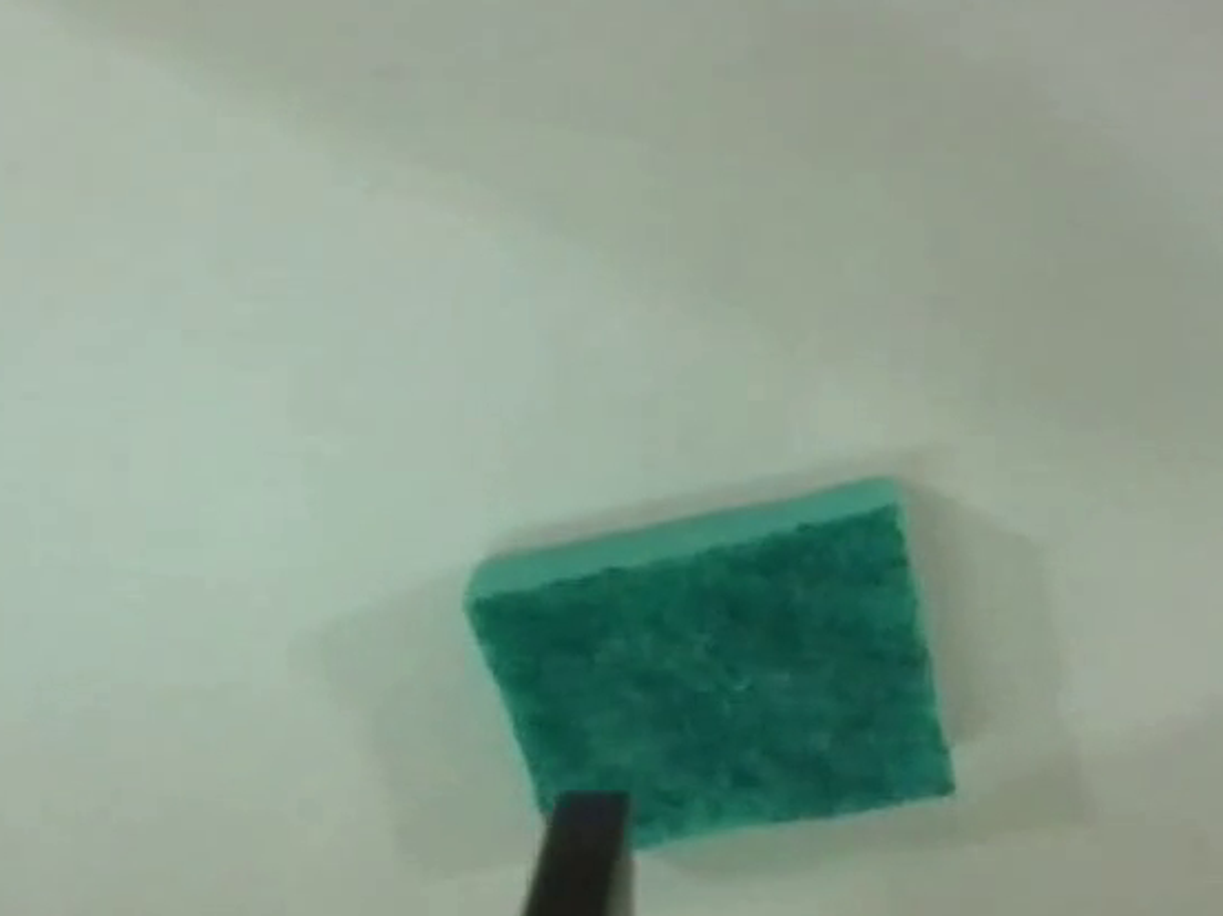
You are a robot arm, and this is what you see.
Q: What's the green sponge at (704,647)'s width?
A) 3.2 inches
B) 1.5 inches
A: A) 3.2 inches
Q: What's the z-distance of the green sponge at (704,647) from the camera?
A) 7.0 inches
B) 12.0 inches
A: B) 12.0 inches
